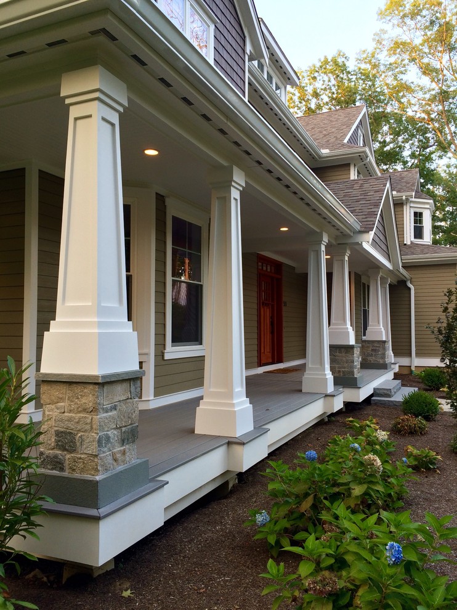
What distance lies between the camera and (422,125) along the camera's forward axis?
2589cm

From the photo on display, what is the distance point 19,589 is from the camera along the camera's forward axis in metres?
2.80

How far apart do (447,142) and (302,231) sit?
69.6 feet

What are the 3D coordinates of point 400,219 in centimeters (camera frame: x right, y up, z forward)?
(672, 337, 1931)

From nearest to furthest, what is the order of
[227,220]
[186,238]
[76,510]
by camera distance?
[76,510], [227,220], [186,238]

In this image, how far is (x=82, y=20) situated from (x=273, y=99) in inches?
307

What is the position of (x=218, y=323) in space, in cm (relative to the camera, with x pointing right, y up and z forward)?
(-9, -17, 455)

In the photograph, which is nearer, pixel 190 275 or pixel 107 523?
pixel 107 523

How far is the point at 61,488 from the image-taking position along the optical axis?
2.71 m

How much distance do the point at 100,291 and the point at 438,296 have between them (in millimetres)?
15692

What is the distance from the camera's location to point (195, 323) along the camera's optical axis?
22.5 feet

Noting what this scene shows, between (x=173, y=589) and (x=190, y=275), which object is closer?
(x=173, y=589)

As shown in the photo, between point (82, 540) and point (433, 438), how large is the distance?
564cm

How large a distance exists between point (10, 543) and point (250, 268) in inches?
296

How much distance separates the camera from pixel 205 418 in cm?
450

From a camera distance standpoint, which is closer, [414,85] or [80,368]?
[80,368]

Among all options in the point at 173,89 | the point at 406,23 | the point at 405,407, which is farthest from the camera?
the point at 406,23

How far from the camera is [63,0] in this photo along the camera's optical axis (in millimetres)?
2551

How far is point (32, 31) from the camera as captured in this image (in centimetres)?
276

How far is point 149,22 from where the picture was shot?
110 inches

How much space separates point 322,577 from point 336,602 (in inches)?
5.4

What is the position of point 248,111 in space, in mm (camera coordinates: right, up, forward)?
(169, 1628, 4156)

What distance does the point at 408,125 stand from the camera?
26172 mm
